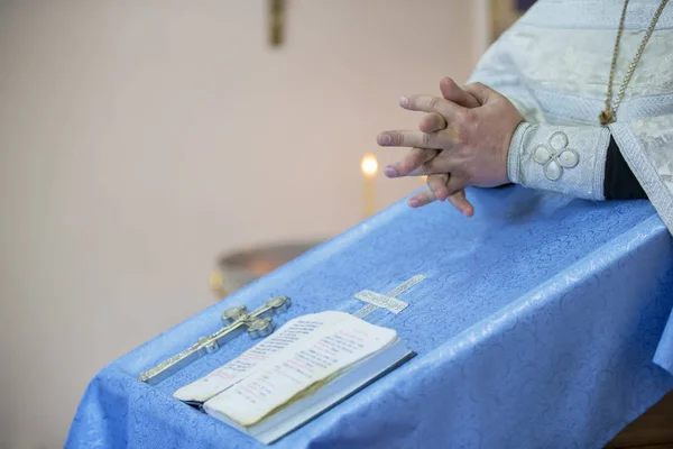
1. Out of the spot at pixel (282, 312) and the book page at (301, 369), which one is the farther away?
spot at pixel (282, 312)
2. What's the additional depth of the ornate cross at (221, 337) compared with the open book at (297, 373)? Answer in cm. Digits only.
21
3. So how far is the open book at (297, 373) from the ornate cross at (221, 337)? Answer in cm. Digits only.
23
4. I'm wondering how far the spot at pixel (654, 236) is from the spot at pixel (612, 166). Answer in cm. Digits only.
10
